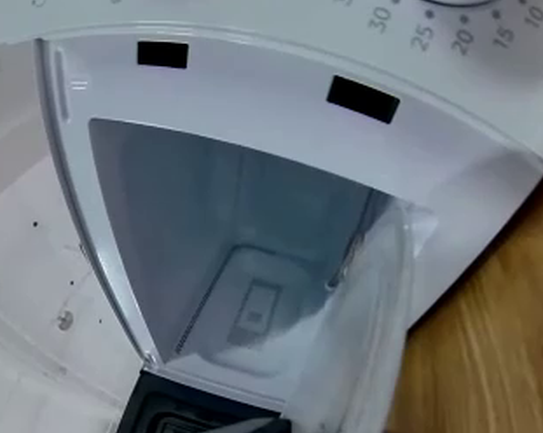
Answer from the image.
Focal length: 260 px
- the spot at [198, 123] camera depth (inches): 4.4
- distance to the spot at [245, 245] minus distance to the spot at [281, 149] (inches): 15.2
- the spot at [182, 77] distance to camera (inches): 4.1
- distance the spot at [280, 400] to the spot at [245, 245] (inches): 11.4
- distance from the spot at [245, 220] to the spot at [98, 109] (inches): 14.3
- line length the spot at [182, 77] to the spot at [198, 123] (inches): 0.8
